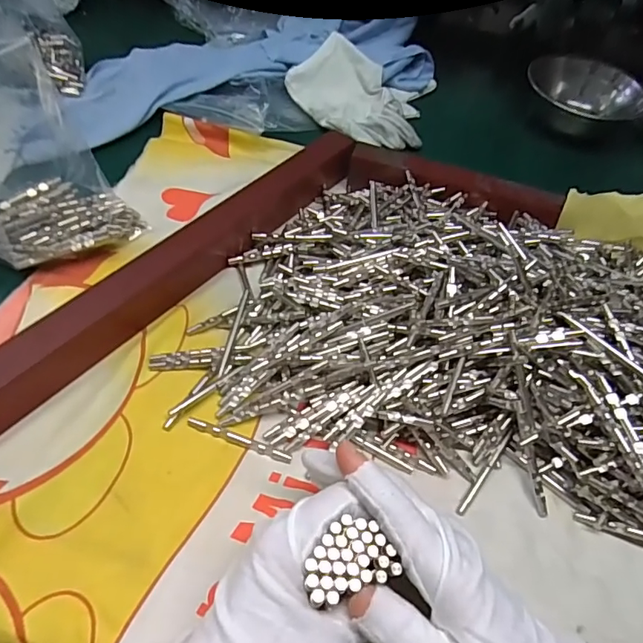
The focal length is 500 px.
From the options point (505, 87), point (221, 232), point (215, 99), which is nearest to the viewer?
point (221, 232)

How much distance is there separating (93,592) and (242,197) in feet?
0.912

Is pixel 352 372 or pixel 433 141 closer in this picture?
pixel 352 372

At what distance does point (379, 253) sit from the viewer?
1.187 ft

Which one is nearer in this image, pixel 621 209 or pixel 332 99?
pixel 621 209

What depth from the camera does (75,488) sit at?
284 mm

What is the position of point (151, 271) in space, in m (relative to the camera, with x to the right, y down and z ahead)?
(-0.120, -0.035, 0.354)

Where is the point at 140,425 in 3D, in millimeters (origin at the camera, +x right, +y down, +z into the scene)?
(-113, 65, 313)

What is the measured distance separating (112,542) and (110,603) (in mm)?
30

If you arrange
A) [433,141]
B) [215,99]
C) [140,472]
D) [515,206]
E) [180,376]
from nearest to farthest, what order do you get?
1. [140,472]
2. [180,376]
3. [515,206]
4. [215,99]
5. [433,141]

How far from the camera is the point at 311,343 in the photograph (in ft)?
1.093

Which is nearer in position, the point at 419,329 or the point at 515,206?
the point at 419,329

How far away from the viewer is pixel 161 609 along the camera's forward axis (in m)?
0.253

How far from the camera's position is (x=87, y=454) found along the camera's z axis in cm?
29.7

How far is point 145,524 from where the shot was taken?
27.8 cm

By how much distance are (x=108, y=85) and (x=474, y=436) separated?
49.5 centimetres

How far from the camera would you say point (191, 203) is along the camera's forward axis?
437mm

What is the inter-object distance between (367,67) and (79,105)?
29.8cm

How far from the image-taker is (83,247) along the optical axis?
375mm

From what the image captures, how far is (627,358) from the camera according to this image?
30.6 centimetres

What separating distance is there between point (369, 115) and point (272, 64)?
0.123m

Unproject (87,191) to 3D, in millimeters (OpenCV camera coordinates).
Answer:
(-185, -103, 398)

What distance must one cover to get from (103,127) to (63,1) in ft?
0.781
